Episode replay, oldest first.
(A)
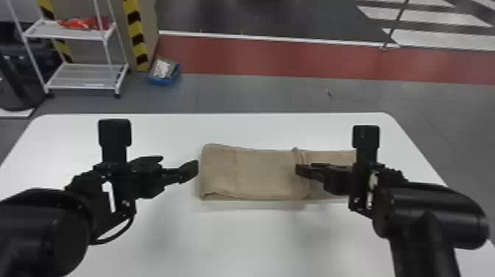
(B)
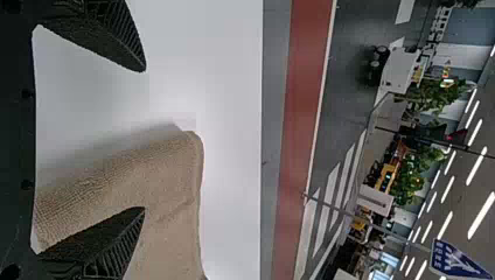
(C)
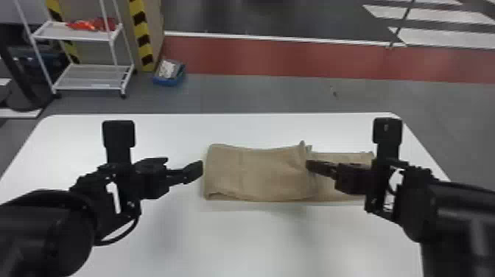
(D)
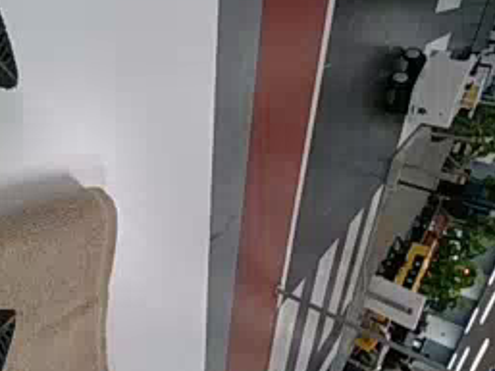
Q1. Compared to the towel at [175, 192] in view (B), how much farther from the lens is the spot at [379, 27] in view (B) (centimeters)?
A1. Just about 408 centimeters.

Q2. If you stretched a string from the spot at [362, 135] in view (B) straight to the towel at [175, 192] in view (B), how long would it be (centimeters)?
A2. My estimate is 645 centimeters.

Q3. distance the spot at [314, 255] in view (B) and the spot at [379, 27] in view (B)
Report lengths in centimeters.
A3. 478 centimeters or so.

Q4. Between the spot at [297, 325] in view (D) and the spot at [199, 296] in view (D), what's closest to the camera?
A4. Pretty sure it's the spot at [199, 296] in view (D).

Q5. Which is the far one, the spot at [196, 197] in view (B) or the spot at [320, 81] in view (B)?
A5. The farther one is the spot at [320, 81] in view (B).

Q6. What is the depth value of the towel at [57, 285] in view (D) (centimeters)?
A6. About 32 centimeters.

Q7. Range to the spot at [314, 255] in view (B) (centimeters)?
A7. The spot at [314, 255] in view (B) sits about 560 centimeters away.

